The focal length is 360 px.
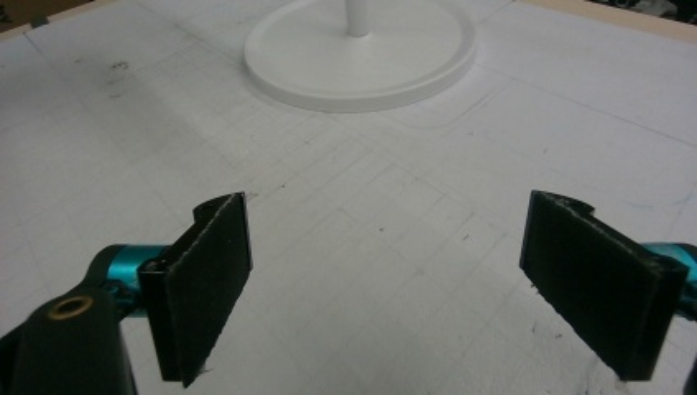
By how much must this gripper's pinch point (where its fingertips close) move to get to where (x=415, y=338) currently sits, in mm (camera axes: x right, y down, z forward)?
(20, 55, 42)

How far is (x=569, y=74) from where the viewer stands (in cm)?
27.2

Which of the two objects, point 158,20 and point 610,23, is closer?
point 610,23

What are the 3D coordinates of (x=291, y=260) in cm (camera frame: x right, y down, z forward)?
(-2.9, 3.3, 18.6)

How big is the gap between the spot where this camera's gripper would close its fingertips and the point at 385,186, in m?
0.103

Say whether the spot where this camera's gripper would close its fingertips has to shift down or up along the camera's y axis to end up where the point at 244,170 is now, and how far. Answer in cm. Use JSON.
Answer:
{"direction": "up", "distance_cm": 2.4}

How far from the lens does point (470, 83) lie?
27.5 cm

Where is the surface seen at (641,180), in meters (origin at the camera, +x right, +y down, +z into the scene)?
(0.166, -0.010, 0.200)

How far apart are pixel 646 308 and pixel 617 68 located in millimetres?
284

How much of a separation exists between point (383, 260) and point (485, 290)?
50mm

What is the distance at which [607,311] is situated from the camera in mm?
73

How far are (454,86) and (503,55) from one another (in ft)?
0.211

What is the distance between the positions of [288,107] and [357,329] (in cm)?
17.9

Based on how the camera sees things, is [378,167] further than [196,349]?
Yes

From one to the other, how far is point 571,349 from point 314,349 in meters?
0.107

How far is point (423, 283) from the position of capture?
17.1 cm

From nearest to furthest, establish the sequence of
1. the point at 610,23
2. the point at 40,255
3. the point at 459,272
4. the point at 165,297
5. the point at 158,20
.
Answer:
the point at 165,297 → the point at 459,272 → the point at 40,255 → the point at 610,23 → the point at 158,20

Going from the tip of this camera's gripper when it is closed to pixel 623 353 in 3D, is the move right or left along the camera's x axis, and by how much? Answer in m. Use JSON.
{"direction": "right", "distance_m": 0.045}

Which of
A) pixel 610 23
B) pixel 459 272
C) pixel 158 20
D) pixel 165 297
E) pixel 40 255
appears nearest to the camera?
pixel 165 297

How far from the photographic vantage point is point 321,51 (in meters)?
0.307

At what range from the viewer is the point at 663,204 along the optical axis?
18.8cm

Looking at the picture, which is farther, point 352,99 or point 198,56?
point 198,56

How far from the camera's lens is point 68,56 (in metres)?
0.367

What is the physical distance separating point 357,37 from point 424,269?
22.9cm

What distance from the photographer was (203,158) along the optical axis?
24.4 centimetres

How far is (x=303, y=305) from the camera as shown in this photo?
0.554 feet

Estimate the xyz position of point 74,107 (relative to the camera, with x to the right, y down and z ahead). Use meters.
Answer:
(-0.232, -0.076, 0.301)
